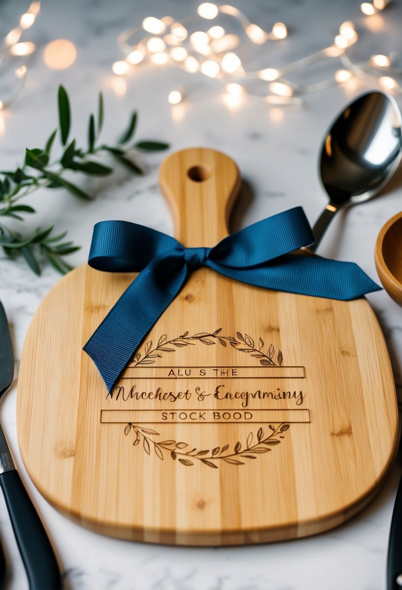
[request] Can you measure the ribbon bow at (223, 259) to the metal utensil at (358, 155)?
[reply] 13.2 centimetres
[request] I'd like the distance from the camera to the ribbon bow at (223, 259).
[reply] 50.5 centimetres
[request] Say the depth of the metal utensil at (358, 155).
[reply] 56.5 centimetres
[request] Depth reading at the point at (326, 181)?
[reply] 56.1 centimetres
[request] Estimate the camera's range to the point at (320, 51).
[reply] 63.8 centimetres
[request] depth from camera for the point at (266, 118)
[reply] 60.9 centimetres
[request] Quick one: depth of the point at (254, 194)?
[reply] 56.8 centimetres
